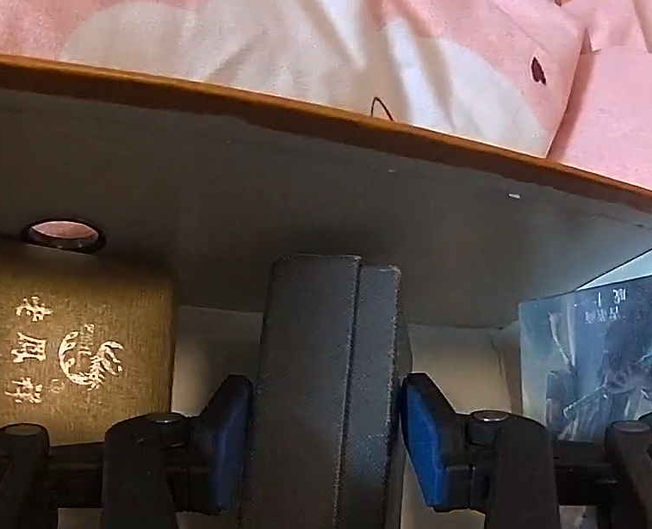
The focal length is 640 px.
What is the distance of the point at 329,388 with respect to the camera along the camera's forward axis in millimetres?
140

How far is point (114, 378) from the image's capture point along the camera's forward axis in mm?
153

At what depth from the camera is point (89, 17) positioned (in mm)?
189

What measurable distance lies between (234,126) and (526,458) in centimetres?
7.7

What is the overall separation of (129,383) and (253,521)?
50 mm

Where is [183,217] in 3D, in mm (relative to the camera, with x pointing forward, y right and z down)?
(150, -34, -11)

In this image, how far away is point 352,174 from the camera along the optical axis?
138mm

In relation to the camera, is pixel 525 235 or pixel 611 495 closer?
pixel 611 495

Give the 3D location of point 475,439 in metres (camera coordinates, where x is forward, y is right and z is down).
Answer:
(0.109, 0.026, 0.031)

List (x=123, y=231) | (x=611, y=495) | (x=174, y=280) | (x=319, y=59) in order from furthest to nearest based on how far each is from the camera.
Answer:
1. (x=319, y=59)
2. (x=174, y=280)
3. (x=123, y=231)
4. (x=611, y=495)

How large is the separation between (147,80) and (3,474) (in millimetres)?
68

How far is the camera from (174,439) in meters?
0.104

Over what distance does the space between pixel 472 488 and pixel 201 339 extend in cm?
10.9

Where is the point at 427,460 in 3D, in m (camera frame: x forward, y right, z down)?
(0.114, 0.019, 0.036)

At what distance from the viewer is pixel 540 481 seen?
83mm

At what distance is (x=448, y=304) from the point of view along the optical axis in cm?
22.5

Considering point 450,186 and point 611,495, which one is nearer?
point 611,495

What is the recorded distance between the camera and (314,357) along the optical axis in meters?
0.143

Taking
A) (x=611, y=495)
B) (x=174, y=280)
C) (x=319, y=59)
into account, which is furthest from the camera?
(x=319, y=59)

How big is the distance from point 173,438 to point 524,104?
24.4cm

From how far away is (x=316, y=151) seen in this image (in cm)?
12.9

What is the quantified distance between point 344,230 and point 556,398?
0.251ft

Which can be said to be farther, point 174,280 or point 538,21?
point 538,21
